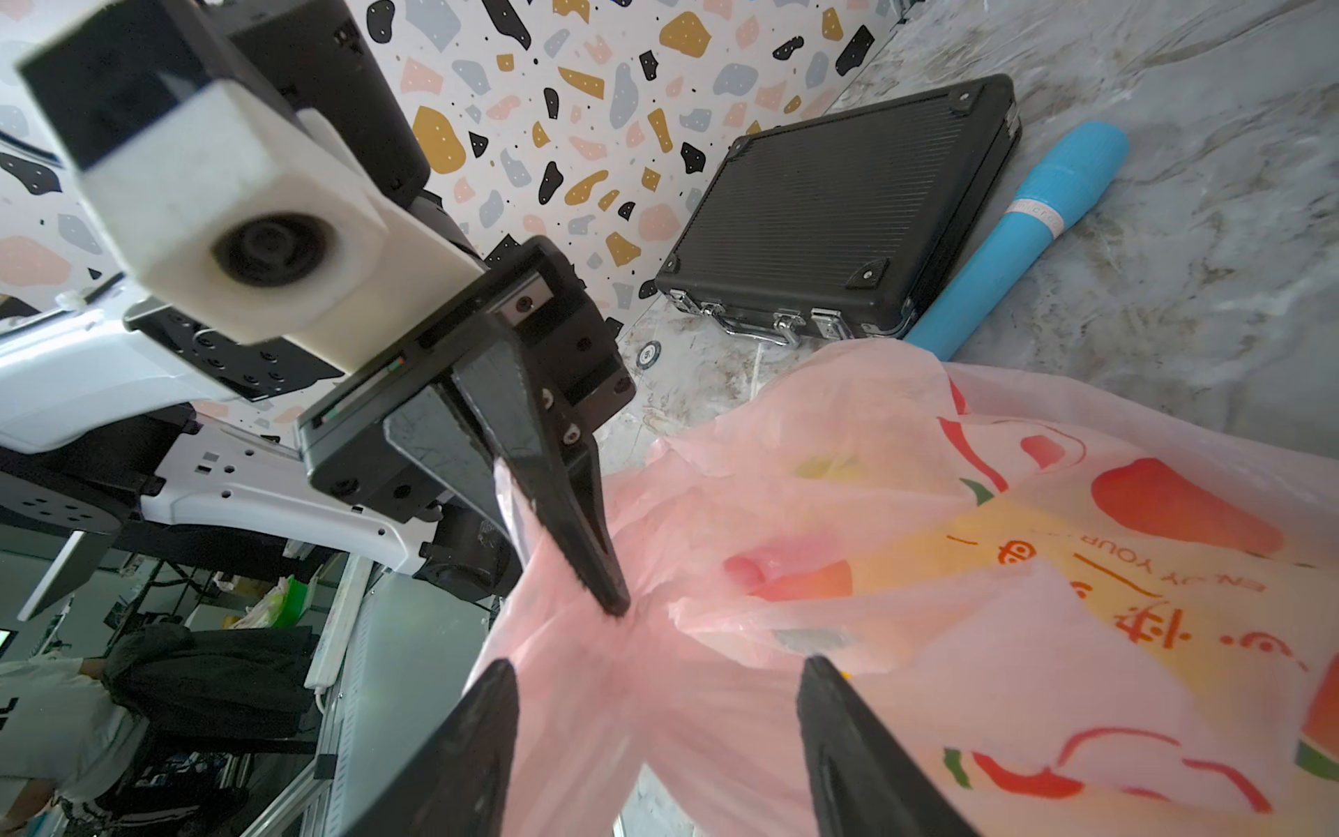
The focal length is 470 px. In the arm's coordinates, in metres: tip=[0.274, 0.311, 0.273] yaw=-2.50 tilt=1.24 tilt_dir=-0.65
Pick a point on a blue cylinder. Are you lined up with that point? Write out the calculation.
Blue cylinder: at (1062, 190)
Where the gripper would land if it went straight down: (958, 773)
Error right in the image ≈ 0.177 m
Error up in the image ≈ 0.284 m
Image right, in the arm's axes = (cos(yaw), sin(yaw)) = (cos(-2.50), sin(-2.50)) = (-0.801, -0.598)
Image up, in the arm's axes = (-sin(yaw), cos(yaw)) = (0.598, -0.801)
Move = error right × image right + error up × image up = 0.177 × (-0.801, -0.598) + 0.284 × (0.598, -0.801) = (0.028, -0.333) m
Goal = tip + move = (0.274, 0.311) + (0.028, -0.333) = (0.302, -0.022) m
Length of the move = √(0.028² + (-0.333)²) = 0.334 m
Lined up (within 0.02 m)? 0.334 ≥ 0.02, so no
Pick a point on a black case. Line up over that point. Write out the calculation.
Black case: at (830, 224)
Where the gripper would land if it went straight down: (958, 773)
Error right in the image ≈ 0.043 m, ignoring height (the point only appears left of the landing spot because of the viewpoint)
Error up in the image ≈ 0.353 m
Image right, in the arm's axes = (cos(yaw), sin(yaw)) = (cos(-2.50), sin(-2.50)) = (-0.801, -0.598)
Image up, in the arm's axes = (-sin(yaw), cos(yaw)) = (0.598, -0.801)
Move = error right × image right + error up × image up = 0.043 × (-0.801, -0.598) + 0.353 × (0.598, -0.801) = (0.177, -0.308) m
Goal = tip + move = (0.274, 0.311) + (0.177, -0.308) = (0.451, 0.003) m
Length of the move = √(0.177² + (-0.308)²) = 0.355 m
Lined up before moving (within 0.02 m)? 0.355 ≥ 0.02, so no
